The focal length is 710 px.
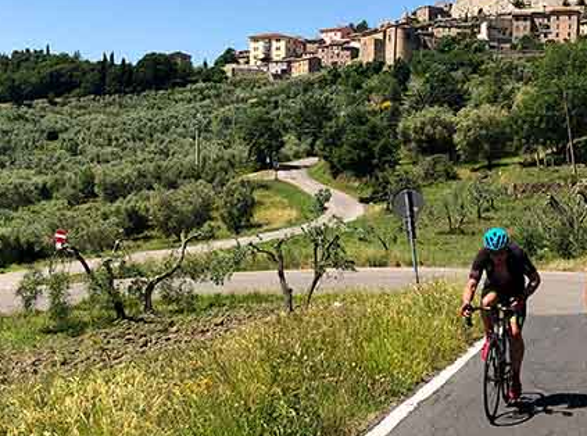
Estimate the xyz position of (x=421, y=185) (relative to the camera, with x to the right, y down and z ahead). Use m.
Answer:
(13.29, -3.37, 72.31)

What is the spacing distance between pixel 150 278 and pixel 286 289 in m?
7.67

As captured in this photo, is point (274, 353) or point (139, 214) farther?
point (139, 214)

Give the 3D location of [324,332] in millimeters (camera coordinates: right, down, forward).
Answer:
(409, 1484, 9183)

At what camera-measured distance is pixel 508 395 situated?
6.92m

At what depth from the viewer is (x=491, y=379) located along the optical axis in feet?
21.9

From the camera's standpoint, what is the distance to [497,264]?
22.7 feet

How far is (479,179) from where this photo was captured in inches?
2708

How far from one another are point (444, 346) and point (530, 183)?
5637 centimetres

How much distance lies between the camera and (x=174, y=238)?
5744cm

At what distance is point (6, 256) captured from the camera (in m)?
49.4

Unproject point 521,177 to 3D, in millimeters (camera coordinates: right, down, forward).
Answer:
(22609, -4058, 68020)

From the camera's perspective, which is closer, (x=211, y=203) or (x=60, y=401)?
(x=60, y=401)

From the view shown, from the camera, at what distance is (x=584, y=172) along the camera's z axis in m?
64.6

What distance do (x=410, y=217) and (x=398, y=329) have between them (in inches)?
249

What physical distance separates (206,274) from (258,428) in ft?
76.6

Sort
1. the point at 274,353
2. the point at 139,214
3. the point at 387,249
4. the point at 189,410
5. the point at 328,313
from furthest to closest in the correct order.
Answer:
the point at 139,214 > the point at 387,249 > the point at 328,313 > the point at 274,353 > the point at 189,410

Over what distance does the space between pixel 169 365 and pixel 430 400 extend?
12.6 feet

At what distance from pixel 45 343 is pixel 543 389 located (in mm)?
17937

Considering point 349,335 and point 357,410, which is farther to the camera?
point 349,335

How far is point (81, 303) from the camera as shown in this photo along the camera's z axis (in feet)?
91.9

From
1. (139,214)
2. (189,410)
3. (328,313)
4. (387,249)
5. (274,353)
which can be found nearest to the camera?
(189,410)

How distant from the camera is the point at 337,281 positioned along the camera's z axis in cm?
2936
